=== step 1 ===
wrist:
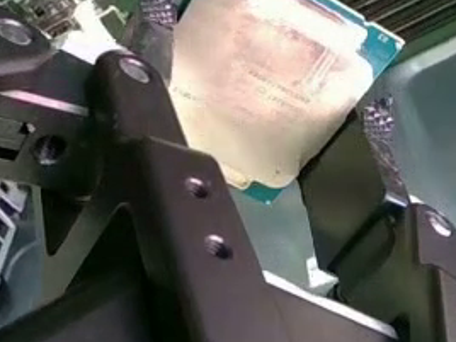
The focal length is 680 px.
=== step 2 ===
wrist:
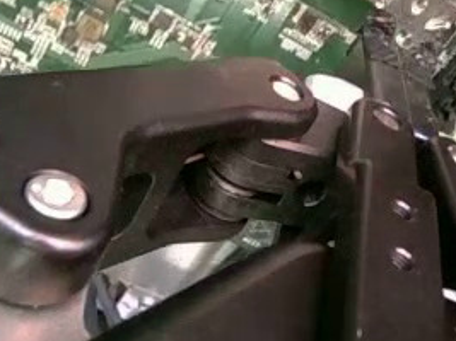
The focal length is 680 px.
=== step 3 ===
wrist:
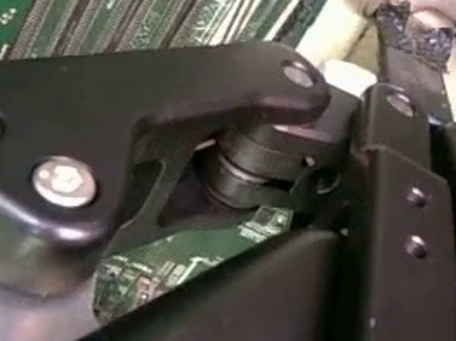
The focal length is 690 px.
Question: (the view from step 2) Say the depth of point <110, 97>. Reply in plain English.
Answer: Looks like 9.2 centimeters.

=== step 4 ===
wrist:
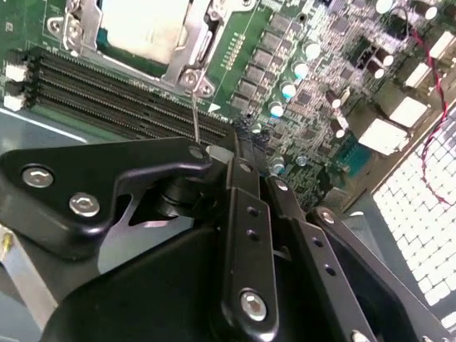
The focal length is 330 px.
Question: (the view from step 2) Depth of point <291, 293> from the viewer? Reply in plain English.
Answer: That's 8.0 centimeters.

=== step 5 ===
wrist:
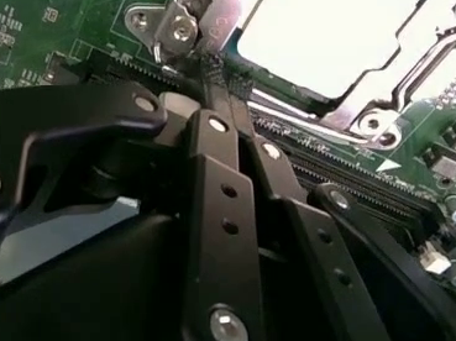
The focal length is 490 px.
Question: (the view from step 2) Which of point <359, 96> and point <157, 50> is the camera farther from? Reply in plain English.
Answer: Point <157, 50>, I'd say.

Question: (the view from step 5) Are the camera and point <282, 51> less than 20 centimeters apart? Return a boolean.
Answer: True

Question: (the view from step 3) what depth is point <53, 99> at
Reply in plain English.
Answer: The depth is 8.3 centimeters.

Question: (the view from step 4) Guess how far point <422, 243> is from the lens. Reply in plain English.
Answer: That's 16.1 centimeters.

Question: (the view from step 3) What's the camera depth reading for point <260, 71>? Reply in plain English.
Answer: The camera is 10.8 centimeters from point <260, 71>.

